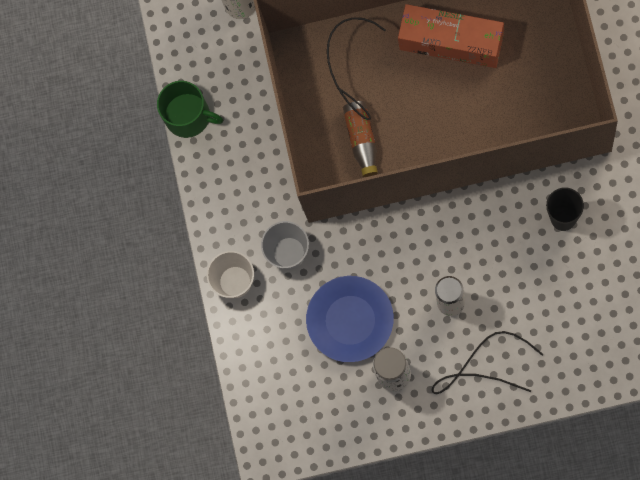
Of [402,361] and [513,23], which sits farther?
[513,23]

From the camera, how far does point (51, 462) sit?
181.22 inches

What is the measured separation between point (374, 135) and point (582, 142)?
41.8 cm

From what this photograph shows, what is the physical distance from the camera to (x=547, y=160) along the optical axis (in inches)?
153.49

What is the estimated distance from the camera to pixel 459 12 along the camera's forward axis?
4.026 meters

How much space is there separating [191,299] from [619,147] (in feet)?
3.825

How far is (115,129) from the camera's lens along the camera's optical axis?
15.606ft

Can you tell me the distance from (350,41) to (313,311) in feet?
1.792

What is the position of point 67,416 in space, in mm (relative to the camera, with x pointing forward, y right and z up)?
(4622, -570, -398)

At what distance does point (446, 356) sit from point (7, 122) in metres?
1.411

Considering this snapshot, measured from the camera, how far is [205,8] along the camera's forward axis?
160.55 inches

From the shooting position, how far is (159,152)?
4735mm

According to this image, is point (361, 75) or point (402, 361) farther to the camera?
point (361, 75)

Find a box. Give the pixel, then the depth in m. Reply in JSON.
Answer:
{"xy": [451, 36], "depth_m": 3.938}

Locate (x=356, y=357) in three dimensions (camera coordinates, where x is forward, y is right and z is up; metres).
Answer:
(3.883, 0.069, -0.223)

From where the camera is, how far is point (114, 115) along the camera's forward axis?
15.631ft

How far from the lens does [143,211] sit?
470.9 centimetres

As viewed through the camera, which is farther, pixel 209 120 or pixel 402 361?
pixel 209 120
